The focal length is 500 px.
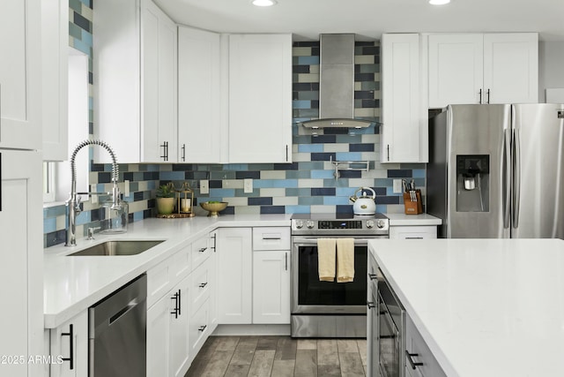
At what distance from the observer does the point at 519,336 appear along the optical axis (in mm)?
1097

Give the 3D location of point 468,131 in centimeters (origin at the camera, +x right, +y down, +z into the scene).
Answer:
(137, -42, 371)

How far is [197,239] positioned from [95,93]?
1.11 m

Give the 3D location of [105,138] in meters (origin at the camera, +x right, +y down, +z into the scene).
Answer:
(-1.10, -0.31, 3.13)

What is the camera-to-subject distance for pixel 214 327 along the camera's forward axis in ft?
12.5

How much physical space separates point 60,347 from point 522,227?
3.29m

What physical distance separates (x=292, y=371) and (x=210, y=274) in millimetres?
900

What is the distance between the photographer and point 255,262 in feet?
12.7

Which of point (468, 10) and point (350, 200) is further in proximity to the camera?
point (350, 200)

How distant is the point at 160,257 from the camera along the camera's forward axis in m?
2.35

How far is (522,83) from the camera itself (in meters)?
4.03

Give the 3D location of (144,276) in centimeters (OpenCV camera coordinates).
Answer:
(-59, 38, 216)

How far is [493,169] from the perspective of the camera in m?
3.70

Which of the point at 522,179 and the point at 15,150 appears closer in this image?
the point at 15,150

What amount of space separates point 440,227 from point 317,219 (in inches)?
37.5

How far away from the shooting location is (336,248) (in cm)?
379

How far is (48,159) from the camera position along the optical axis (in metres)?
1.88

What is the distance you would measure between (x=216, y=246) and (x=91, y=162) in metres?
1.15

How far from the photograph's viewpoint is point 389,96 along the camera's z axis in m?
4.11

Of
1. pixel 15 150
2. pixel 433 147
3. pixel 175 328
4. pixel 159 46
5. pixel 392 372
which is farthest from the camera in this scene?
pixel 433 147

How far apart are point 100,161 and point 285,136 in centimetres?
155

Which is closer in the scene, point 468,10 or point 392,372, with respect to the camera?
point 392,372

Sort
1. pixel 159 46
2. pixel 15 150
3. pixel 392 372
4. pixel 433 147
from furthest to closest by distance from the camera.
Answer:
pixel 433 147, pixel 159 46, pixel 392 372, pixel 15 150
